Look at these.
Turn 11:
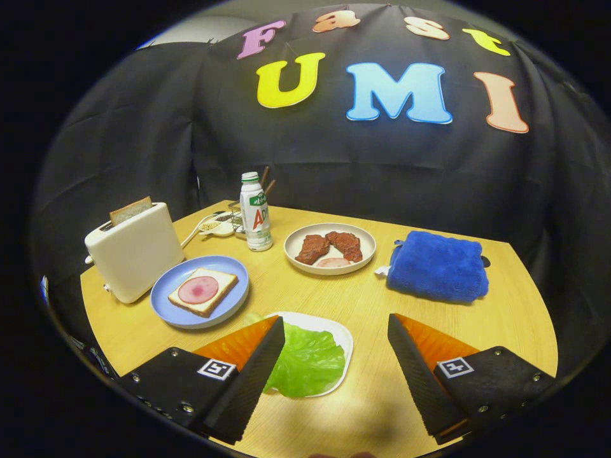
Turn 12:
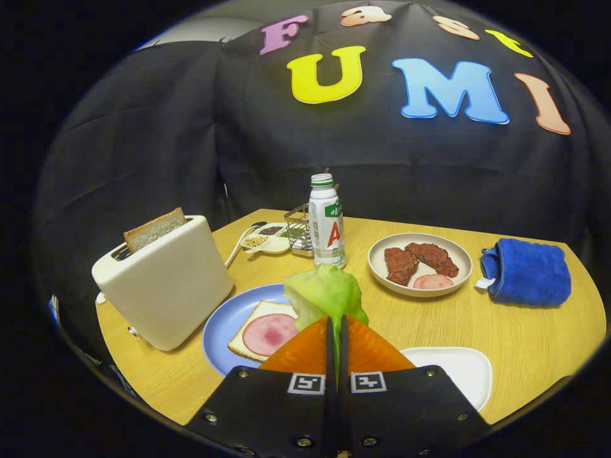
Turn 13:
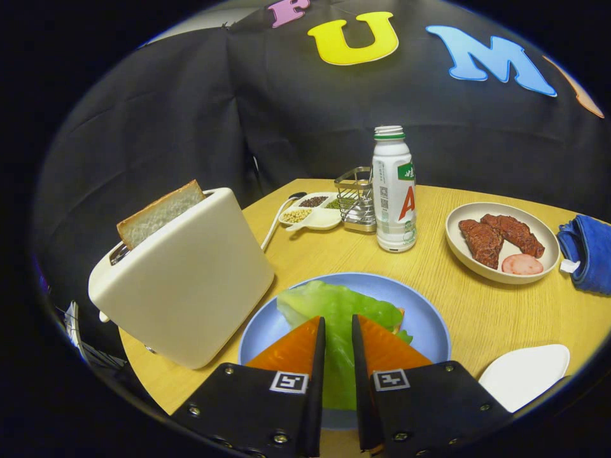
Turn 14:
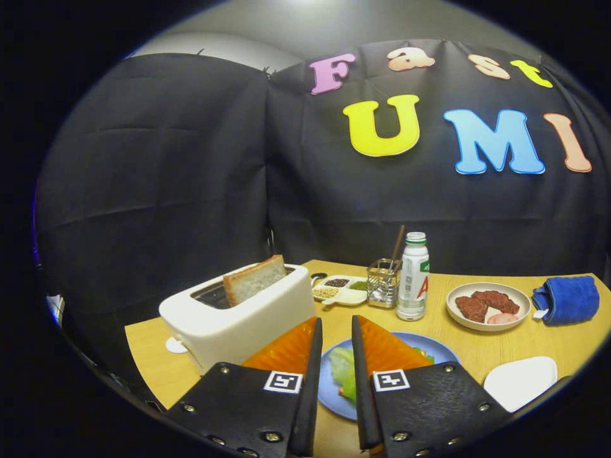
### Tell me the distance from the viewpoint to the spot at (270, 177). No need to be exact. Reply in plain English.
Roughly 931 millimetres.

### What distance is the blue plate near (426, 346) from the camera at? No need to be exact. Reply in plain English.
216 millimetres from the camera.

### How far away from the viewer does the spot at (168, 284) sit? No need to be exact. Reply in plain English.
Close to 645 millimetres.

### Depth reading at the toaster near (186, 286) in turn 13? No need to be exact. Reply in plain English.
Depth: 171 millimetres.

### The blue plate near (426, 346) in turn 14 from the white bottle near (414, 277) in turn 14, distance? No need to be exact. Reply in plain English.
Somewhere around 149 millimetres.

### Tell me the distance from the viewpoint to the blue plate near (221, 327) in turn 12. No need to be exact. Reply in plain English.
Roughly 246 millimetres from the viewpoint.

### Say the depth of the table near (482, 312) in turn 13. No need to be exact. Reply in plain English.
I'd say 144 millimetres.

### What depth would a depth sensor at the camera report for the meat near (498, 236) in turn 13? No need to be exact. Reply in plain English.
Estimated at 210 millimetres.

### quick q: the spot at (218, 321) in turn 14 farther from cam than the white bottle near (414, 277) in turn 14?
Nope.

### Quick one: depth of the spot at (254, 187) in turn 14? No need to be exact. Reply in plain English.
Depth: 905 millimetres.

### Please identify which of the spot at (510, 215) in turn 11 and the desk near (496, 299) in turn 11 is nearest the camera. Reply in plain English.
That would be the desk near (496, 299) in turn 11.

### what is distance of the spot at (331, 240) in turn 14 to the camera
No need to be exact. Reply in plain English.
That's 806 millimetres.

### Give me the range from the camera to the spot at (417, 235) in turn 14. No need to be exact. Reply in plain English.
328 millimetres from the camera.

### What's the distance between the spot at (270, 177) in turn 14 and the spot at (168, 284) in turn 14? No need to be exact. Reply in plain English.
702 millimetres or so.

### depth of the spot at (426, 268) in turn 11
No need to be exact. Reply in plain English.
289 millimetres or so.

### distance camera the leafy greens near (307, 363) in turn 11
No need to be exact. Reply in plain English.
193 millimetres.

